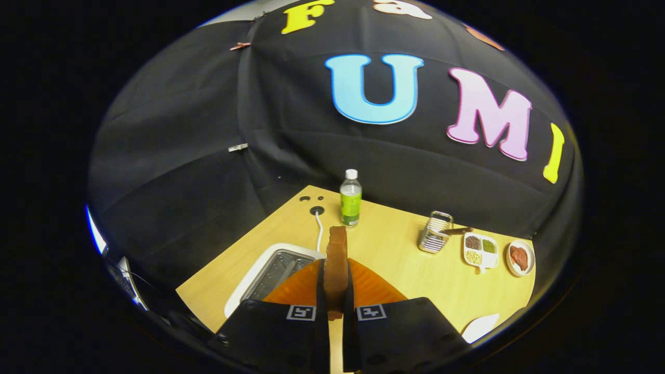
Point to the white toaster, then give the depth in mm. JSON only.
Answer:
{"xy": [270, 272], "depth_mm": 245}

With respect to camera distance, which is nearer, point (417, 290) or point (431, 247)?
point (417, 290)

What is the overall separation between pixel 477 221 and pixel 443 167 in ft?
1.09

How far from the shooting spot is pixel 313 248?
0.48 metres

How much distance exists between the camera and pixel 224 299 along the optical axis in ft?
0.95

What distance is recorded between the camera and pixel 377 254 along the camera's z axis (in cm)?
46.1

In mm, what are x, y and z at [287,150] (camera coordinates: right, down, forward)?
(-248, -249, 800)

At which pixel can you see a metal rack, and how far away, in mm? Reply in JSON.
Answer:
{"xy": [435, 239], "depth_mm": 419}

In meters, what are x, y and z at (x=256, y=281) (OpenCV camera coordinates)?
(-0.128, 0.161, 0.216)

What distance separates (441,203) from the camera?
0.59 meters

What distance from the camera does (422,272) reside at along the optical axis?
0.39m

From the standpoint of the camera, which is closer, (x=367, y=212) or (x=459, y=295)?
(x=459, y=295)

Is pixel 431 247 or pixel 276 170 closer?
pixel 431 247

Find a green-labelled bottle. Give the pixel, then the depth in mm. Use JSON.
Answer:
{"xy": [350, 198], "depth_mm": 498}

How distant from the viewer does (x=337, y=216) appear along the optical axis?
625 mm

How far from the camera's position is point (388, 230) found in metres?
0.55

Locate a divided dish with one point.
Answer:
(480, 250)

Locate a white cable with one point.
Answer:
(319, 228)

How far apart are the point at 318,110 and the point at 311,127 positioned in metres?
0.09

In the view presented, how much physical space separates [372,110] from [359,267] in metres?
0.58

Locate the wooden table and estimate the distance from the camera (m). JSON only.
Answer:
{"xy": [395, 259], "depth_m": 0.438}

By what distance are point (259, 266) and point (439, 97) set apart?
2.276 feet

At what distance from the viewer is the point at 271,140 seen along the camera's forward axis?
77.6cm
